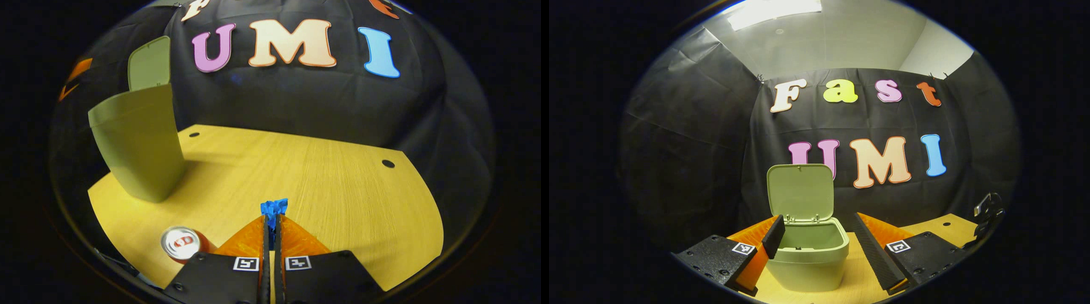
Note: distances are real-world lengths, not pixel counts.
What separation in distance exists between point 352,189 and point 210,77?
82.3 centimetres

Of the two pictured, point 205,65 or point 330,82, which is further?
point 205,65

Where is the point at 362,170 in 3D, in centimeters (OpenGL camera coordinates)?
(29.9, -6.8, -41.3)

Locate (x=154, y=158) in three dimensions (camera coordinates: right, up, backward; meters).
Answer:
(-0.277, -0.016, -0.272)

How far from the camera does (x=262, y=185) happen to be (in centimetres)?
37.1

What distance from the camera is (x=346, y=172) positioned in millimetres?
411

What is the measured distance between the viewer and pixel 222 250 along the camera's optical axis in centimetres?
7.5

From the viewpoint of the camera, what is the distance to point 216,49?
0.538 meters

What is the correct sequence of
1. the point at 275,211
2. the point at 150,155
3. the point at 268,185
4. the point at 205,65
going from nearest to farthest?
the point at 275,211 < the point at 150,155 < the point at 268,185 < the point at 205,65

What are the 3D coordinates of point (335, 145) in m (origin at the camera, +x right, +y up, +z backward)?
(0.269, 0.031, -0.570)

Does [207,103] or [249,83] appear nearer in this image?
[249,83]

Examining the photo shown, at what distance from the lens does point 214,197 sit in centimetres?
32.7

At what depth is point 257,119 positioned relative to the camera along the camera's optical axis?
686 millimetres

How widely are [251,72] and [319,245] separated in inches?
27.42

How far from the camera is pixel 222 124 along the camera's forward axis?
0.762m

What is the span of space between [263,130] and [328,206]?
1.676 feet

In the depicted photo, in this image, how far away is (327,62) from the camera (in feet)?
1.510

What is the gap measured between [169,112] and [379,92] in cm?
74.5

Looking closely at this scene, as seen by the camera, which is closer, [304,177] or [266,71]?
[304,177]

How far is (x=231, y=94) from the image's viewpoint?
65.4 cm

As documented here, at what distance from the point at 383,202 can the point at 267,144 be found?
465 mm

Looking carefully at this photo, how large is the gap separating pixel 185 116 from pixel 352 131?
0.954m

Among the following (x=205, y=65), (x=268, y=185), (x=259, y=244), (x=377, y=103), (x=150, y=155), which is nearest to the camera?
(x=259, y=244)
